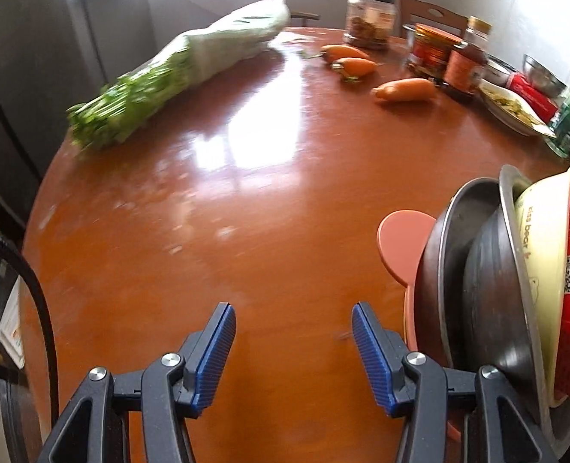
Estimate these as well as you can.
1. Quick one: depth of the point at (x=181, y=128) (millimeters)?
about 251 millimeters
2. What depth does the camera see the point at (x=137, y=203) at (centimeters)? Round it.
about 19 centimeters
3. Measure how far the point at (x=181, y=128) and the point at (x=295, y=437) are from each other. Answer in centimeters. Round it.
about 29 centimeters
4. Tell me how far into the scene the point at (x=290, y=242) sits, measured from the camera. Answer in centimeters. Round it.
about 17 centimeters
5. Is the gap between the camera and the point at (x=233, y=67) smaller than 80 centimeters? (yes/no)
yes
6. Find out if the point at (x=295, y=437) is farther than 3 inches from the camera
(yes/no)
yes
